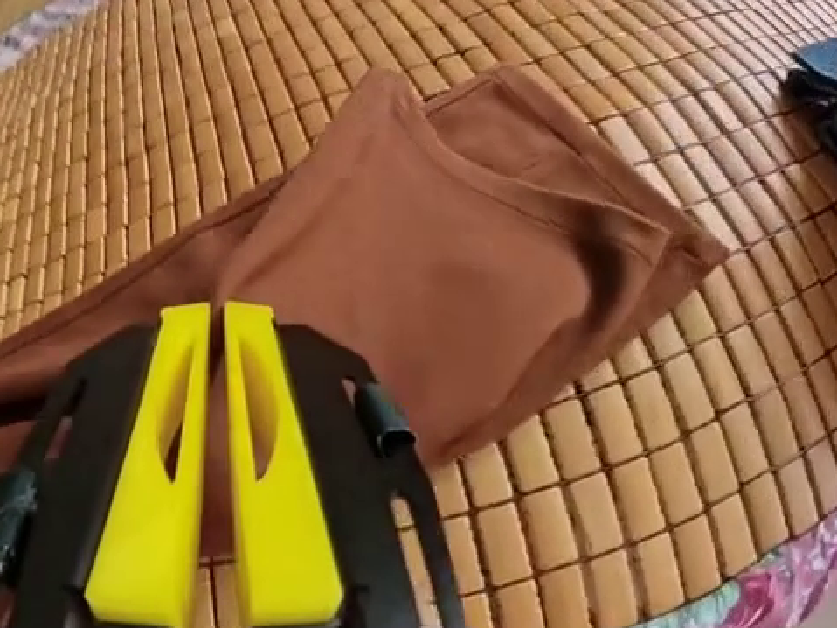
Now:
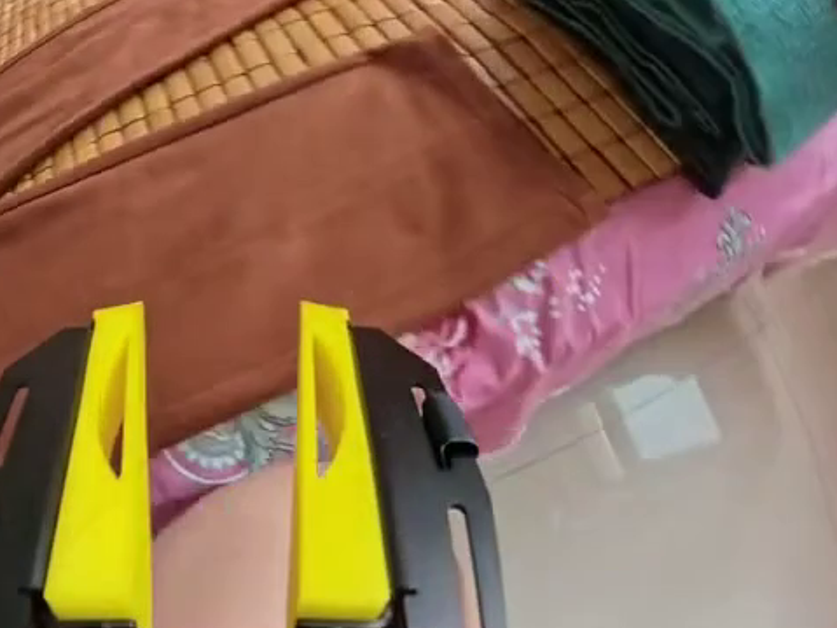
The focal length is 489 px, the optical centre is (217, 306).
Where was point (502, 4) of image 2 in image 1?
[800, 142]
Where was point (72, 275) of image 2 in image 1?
hidden
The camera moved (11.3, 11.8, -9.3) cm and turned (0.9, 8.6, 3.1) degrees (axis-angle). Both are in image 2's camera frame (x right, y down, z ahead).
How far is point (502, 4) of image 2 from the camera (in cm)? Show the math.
In image 1: (800, 142)
Lens distortion: too large to triangulate
Depth ≈ 30.6 cm
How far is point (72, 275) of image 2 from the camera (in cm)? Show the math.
In image 1: hidden, so can't triangulate
Depth ≈ 32.3 cm
